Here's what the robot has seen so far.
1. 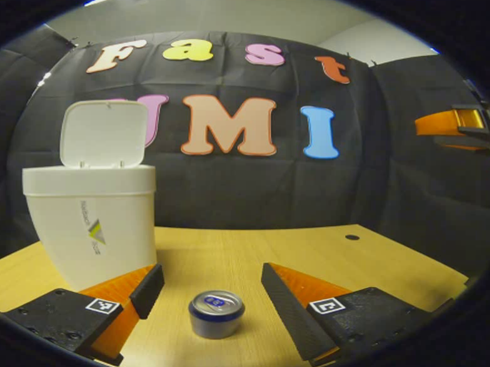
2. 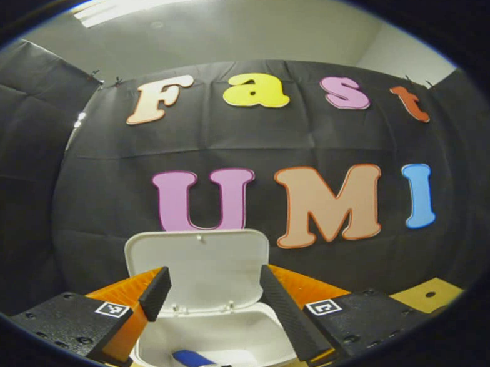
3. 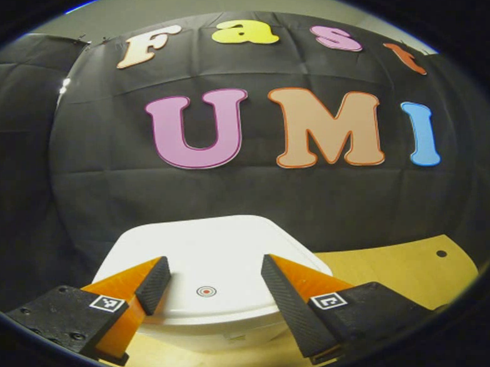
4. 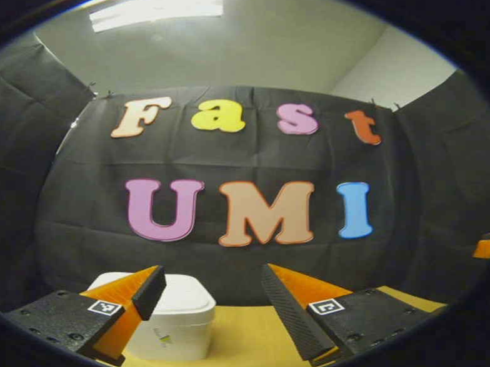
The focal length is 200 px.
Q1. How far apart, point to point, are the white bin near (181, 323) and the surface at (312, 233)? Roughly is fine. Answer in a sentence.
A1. The 3D distance between the white bin near (181, 323) and the surface at (312, 233) comes to 23 inches.

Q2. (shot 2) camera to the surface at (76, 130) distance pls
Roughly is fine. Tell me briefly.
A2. The depth of the surface at (76, 130) is 23 inches.

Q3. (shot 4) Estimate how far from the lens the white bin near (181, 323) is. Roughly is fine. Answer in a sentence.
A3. The photo places the white bin near (181, 323) at a depth of 8 inches.

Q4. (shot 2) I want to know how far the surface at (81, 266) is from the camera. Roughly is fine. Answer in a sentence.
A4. Seen from the camera, the surface at (81, 266) lies at a depth of 18 inches.

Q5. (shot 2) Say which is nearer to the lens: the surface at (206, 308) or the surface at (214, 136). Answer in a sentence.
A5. Between the surface at (206, 308) and the surface at (214, 136), the one more in the foreground is the surface at (206, 308).

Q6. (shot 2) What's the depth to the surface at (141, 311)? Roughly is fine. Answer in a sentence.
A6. The estimated depth of the surface at (141, 311) from the camera is 3 inches.

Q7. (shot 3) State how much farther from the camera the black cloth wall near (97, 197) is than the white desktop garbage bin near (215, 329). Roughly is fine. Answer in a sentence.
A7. The range offset of the black cloth wall near (97, 197) beyond the white desktop garbage bin near (215, 329) is 18 inches.

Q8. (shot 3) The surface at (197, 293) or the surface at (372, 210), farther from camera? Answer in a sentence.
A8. Out of the surface at (197, 293) and the surface at (372, 210), the one further from the camera is the surface at (372, 210).

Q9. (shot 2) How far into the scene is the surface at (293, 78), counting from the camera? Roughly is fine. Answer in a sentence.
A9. Measured from the camera, the surface at (293, 78) is 26 inches away.

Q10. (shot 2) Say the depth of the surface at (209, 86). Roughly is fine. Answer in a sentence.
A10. In camera coordinates, the surface at (209, 86) has a depth of 26 inches.

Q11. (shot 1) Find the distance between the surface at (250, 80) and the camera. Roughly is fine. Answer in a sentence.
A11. The surface at (250, 80) has a depth from the camera of 27 inches.

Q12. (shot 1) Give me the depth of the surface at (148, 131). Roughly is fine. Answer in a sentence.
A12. The z-distance from the camera to the surface at (148, 131) is 25 inches.

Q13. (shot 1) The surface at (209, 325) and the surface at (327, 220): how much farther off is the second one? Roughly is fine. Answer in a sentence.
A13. Relative to the surface at (209, 325), the surface at (327, 220) is further back by 23 inches.

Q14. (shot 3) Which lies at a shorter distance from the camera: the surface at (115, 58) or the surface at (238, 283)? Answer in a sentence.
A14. Of the surface at (115, 58) and the surface at (238, 283), nearest the camera position is the surface at (238, 283).

